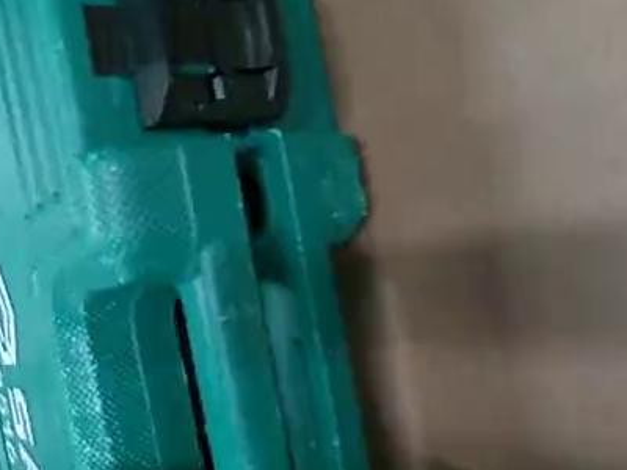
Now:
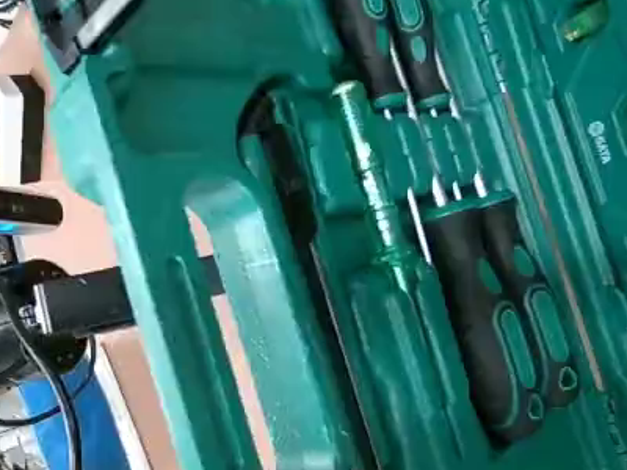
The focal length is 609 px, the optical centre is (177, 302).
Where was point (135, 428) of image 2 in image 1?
out of view
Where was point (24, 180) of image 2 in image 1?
out of view
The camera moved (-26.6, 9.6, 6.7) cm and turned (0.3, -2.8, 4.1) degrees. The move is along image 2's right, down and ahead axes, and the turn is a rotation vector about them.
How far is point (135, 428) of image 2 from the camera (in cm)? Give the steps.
Match in image 1: out of view, so can't triangulate
Depth by eye ≈ 95.1 cm
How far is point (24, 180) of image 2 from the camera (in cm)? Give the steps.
Match in image 1: out of view, so can't triangulate
Depth by eye ≈ 103.5 cm
